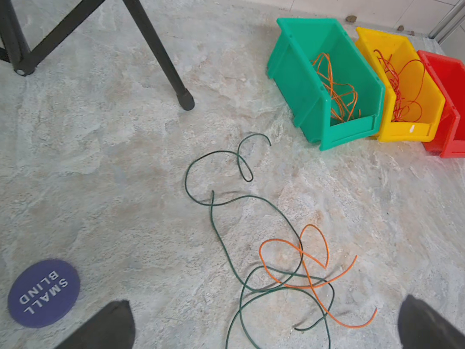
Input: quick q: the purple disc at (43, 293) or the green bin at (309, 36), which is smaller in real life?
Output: the purple disc
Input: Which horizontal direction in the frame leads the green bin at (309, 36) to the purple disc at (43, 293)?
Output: left
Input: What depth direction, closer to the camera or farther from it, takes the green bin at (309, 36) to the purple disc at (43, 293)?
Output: closer
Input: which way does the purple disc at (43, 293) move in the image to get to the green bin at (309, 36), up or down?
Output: up
